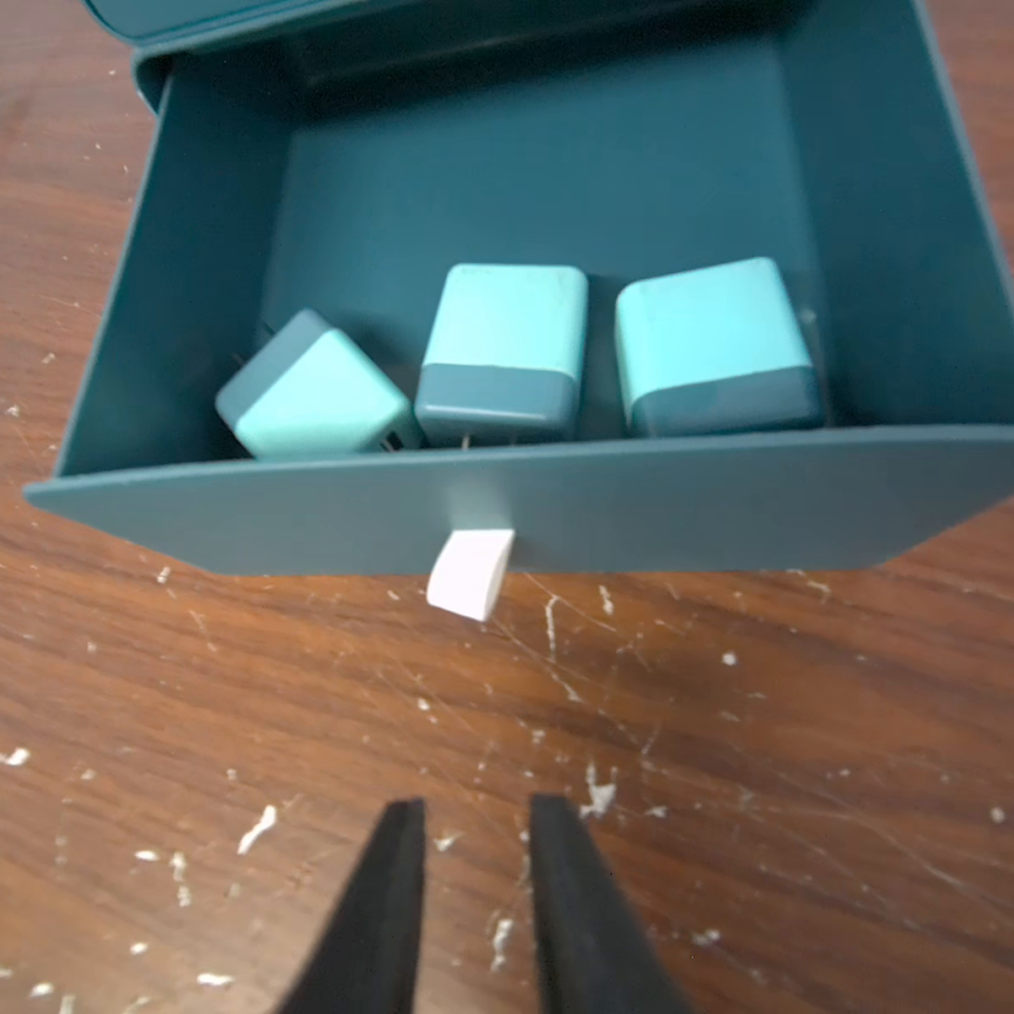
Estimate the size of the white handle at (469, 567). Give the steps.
Actual size ≈ 1.8 cm
Edges: (455, 613), (482, 529)
Size in the image = √((482 − 455)² + (613 − 529)²) = 88 px
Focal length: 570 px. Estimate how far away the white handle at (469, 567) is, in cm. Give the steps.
Depth = focal length × actual size ÷ size in the image = 570 × 1.8 ÷ 88 = 11.7 cm
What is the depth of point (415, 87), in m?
0.220
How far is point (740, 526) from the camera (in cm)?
11.9
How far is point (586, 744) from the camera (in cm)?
14.2
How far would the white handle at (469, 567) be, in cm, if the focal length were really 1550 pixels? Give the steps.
Depth = focal length × actual size ÷ size in the image = 1550 × 1.8 ÷ 88 = 31.7 cm
